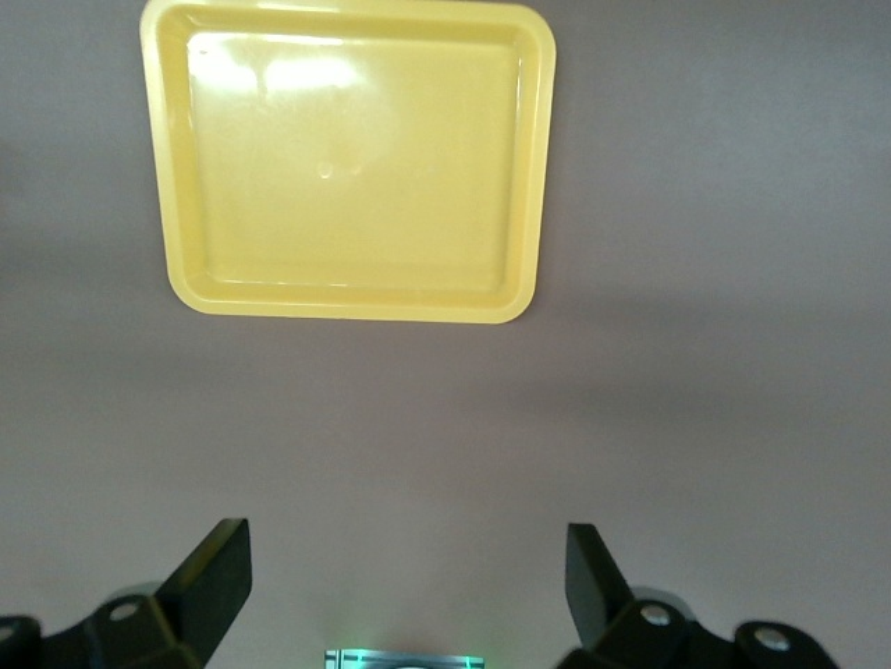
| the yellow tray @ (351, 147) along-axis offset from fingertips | 34.4 cm |
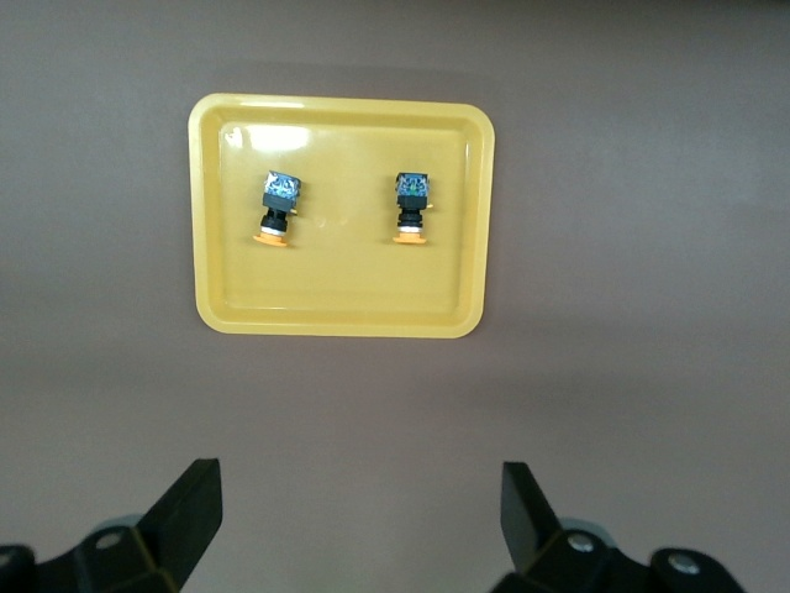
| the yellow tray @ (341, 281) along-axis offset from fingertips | 42.5 cm |
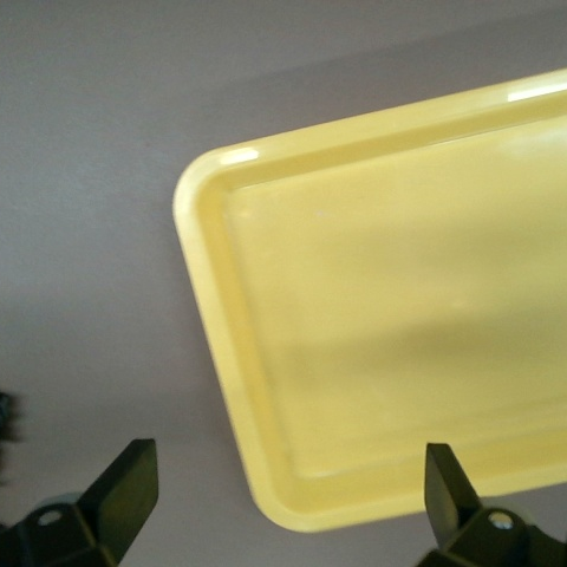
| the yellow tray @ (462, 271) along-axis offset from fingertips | 15.7 cm |
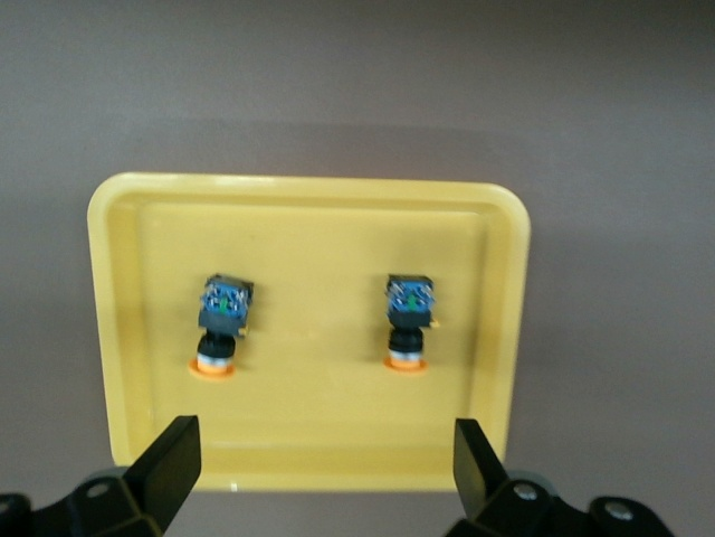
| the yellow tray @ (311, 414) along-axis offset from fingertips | 21.8 cm |
